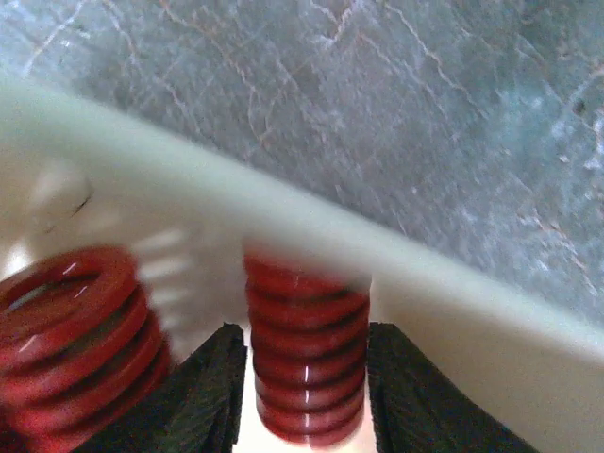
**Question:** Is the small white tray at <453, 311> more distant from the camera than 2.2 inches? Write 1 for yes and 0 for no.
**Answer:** 1

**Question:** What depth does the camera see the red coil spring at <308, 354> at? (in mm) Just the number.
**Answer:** 86

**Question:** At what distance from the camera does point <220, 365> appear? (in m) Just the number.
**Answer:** 0.074

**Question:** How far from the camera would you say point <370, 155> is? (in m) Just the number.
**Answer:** 0.102

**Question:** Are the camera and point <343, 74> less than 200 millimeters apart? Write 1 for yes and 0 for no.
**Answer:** 1

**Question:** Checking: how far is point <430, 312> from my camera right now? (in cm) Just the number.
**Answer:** 12.9

